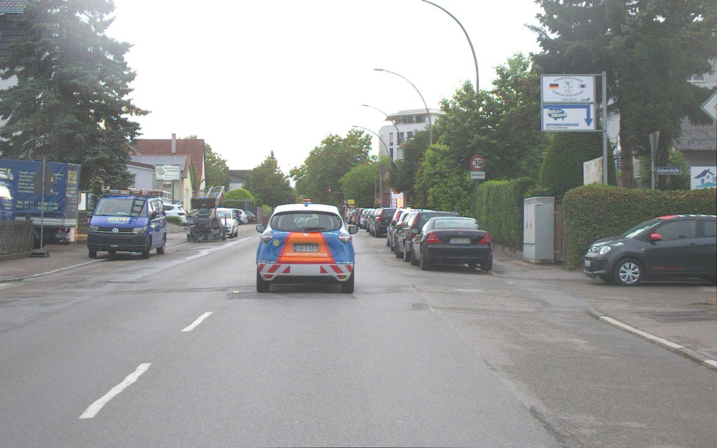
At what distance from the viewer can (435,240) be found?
3026 centimetres

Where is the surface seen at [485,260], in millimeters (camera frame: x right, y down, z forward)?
(3046, 945, 30078)

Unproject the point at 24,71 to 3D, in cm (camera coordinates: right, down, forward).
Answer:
(-1330, -589, 5134)

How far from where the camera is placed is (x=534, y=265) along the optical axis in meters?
32.5

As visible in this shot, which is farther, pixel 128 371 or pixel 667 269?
pixel 667 269

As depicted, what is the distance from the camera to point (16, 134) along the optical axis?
5109 cm

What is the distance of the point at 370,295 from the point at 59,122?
31168 millimetres

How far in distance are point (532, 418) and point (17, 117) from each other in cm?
4515

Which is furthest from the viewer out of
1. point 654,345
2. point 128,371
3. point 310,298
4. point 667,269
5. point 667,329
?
point 667,269

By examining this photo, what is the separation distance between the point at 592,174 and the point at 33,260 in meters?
15.5

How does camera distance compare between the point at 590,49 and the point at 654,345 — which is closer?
the point at 654,345

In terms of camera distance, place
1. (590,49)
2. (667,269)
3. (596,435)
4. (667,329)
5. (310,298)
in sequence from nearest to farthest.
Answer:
(596,435), (667,329), (310,298), (667,269), (590,49)

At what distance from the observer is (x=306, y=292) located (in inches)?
860

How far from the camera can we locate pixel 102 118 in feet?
167

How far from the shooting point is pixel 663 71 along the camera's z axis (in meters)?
30.5

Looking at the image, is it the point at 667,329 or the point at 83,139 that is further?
the point at 83,139

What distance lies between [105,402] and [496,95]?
40675mm

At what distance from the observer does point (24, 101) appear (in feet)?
162

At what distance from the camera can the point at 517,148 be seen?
2003 inches

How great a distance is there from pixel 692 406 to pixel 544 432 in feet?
6.84

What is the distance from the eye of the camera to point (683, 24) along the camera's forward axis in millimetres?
31394

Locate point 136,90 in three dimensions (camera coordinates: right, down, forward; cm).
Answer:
(-902, -524, 5242)

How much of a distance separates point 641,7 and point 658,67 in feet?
28.0
